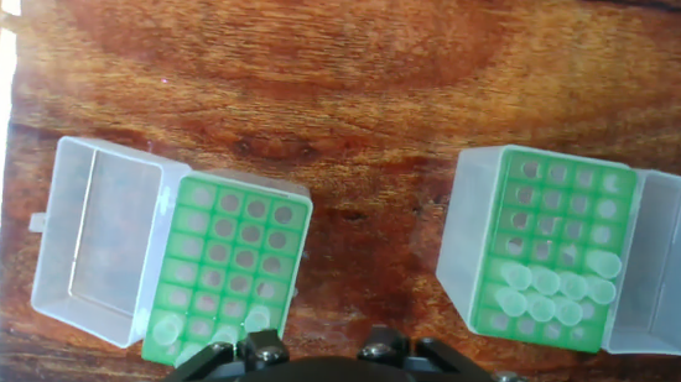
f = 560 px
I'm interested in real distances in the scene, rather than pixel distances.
Pixel (x=614, y=32) and pixel (x=655, y=0) are 4.5 cm apart.
Between pixel (x=165, y=45) and pixel (x=521, y=162), the one more in the foreground is pixel (x=521, y=162).
The estimated depth of pixel (x=436, y=266) from the camera is 49.8 cm.
Relative to the camera, pixel (x=655, y=0) sits at a depth of 48.4 cm.
Pixel (x=4, y=369) has a depth from the camera of 49.2 cm.
The depth of pixel (x=92, y=58) is 47.1 cm.
Looking through the camera, pixel (x=614, y=32) is about 48.5 cm away.
The 3D distance between pixel (x=4, y=369) and pixel (x=92, y=58) comes to 28.3 cm.
